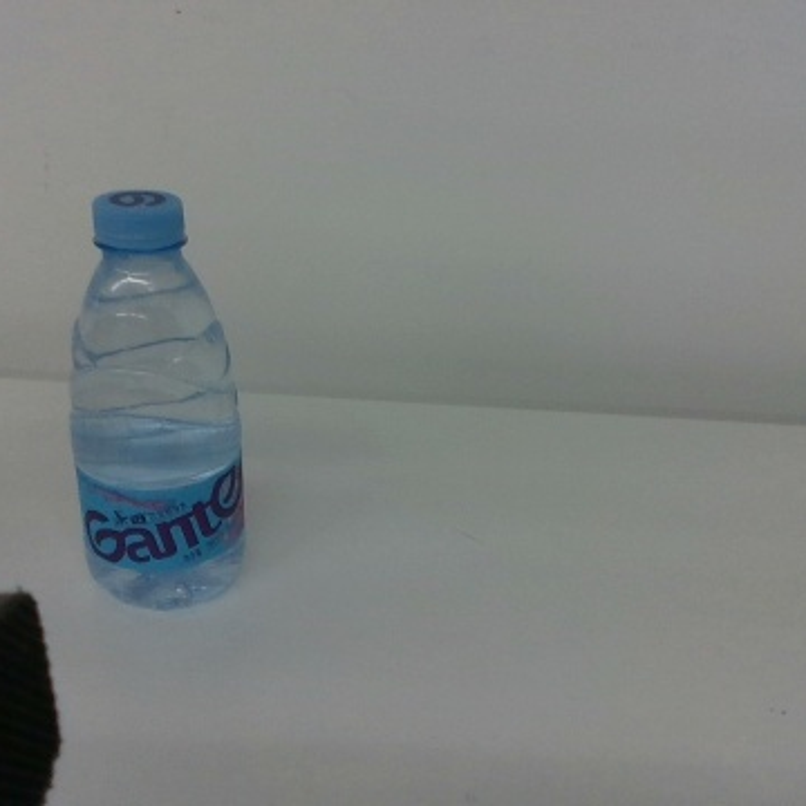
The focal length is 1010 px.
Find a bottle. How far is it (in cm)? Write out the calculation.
Position in the image: (151, 383)
Edge pixels: (147, 190), (163, 608)
Size in the image = √((163 - 147)² + (608 - 190)²) = 418 px
True size ≈ 17.1 cm
Depth = focal length · true size / size in the image = 1010 · 17.1 / 418 = 41.3 cm
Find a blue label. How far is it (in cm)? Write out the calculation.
Position in the image: (157, 529)
Edge pixels: (83, 522), (242, 515)
Size in the image = √((242 - 83)² + (522 - 515)²) = 159 px
True size ≈ 6.5 cm
Depth = focal length · true size / size in the image = 1010 · 6.5 / 159 = 41.3 cm
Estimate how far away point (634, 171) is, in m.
0.592
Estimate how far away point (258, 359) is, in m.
0.653
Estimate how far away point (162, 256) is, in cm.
37.8
